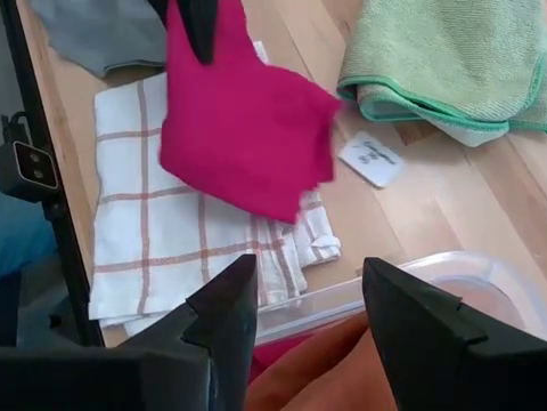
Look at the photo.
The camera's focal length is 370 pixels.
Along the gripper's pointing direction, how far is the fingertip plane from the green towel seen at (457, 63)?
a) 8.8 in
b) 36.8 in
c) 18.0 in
a

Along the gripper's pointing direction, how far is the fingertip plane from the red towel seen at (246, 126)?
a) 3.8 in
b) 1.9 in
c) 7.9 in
c

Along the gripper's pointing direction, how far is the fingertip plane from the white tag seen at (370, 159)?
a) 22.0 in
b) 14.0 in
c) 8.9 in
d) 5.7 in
c

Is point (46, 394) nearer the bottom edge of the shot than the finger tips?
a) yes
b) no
a

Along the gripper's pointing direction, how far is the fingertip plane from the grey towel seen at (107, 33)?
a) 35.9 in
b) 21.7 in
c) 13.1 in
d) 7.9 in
c

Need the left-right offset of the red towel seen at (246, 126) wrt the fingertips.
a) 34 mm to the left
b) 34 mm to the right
a

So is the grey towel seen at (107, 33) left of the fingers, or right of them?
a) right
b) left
b

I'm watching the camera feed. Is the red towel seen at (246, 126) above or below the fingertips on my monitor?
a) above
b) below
a

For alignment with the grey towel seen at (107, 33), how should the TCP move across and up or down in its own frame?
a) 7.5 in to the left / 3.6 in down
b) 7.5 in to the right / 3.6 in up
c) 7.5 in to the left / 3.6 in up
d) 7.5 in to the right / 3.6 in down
c

